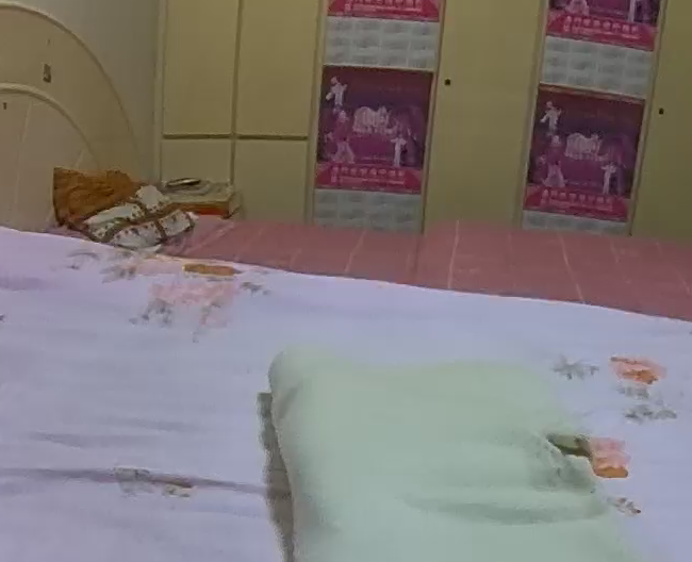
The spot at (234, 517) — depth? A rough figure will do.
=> around 0.43 m
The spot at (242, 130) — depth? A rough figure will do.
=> around 2.87 m
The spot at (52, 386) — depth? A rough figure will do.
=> around 0.57 m
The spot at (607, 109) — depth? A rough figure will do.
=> around 2.73 m
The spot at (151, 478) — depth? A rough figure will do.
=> around 0.47 m
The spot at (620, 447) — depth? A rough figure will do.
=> around 0.54 m
